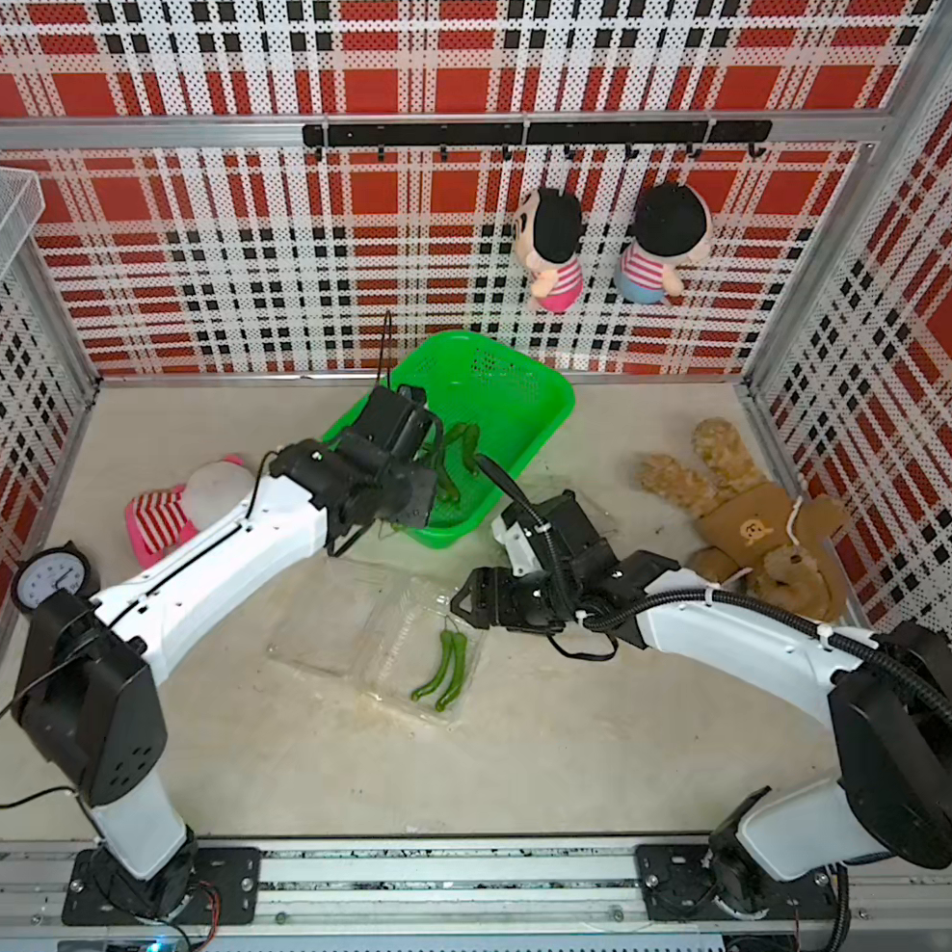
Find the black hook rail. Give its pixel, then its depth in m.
(507, 138), 0.904 m
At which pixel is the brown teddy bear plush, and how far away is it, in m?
(769, 542), 0.933 m
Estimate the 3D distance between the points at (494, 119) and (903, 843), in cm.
84.1
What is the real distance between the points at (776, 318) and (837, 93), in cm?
36.5
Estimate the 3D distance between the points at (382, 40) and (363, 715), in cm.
82.3
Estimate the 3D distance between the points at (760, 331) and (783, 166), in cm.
30.6
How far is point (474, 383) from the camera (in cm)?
120.8
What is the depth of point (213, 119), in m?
0.921
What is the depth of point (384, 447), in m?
0.635
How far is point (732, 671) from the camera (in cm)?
55.2
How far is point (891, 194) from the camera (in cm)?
94.9
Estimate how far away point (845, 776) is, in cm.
47.0
